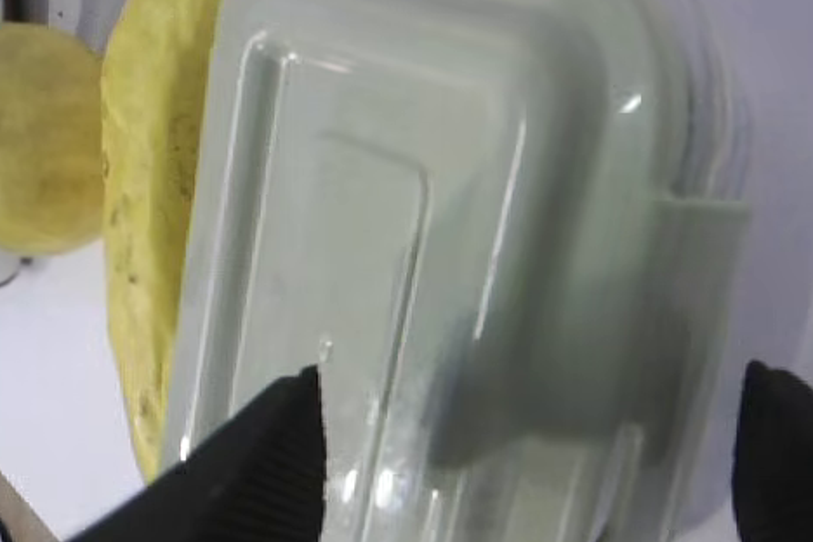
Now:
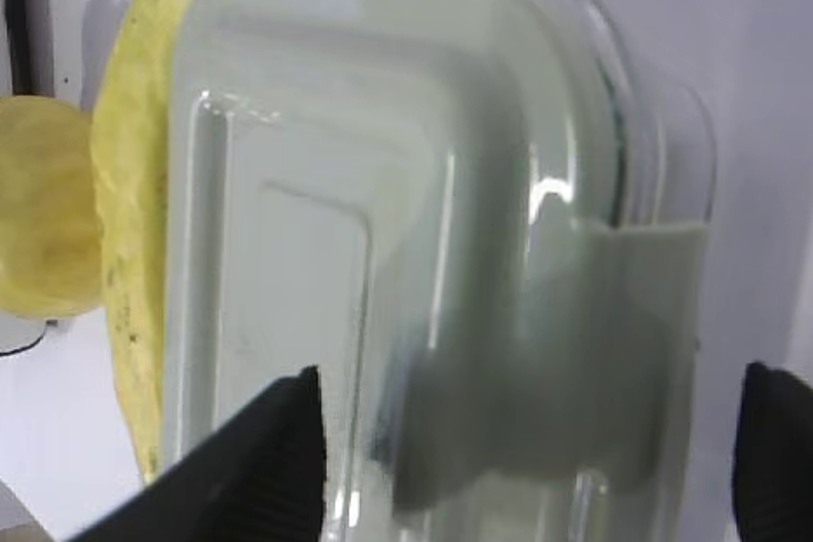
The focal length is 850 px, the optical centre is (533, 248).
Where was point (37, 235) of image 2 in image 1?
[35, 167]
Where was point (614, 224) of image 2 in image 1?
[679, 195]
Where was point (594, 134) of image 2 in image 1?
[670, 108]
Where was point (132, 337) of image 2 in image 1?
[132, 279]
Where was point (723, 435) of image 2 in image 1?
[731, 412]
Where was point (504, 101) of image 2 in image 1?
[583, 68]
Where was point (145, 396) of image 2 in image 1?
[140, 338]
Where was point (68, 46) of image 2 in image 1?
out of view
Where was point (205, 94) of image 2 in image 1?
[261, 36]
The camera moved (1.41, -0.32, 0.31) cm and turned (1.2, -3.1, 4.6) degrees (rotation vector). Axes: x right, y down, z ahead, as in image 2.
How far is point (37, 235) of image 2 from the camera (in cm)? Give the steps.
In image 1: (35, 167)
Lens distortion: small
With the camera's turn undone = (35, 167) rotated by (-1.2, 3.1, -4.6) degrees = (91, 224)
Disparity in x = 91 - 37 = 54 px
Pixels from centre = 91 - 533 = -442 px
Depth = (focal length × move right - pixels from centre × move ahead) / disparity = (850 × 1.41 - (-442) × 0.31) / 54 = (1198.5 - (-137.02)) / 54 = 1335.52 / 54 = 24.7 cm
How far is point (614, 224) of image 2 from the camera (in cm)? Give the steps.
In image 1: (679, 195)
Lens distortion: small
With the camera's turn undone = (679, 195) rotated by (-1.2, 3.1, -4.6) degrees = (723, 199)
Disparity in x = 723 - 614 = 109 px
Pixels from centre = 723 - 533 = 190 px
Depth = (focal length × move right - pixels from centre × move ahead) / disparity = (850 × 1.41 - 190 × 0.31) / 109 = (1198.5 - 58.9) / 109 = 1139.6 / 109 = 10.5 cm
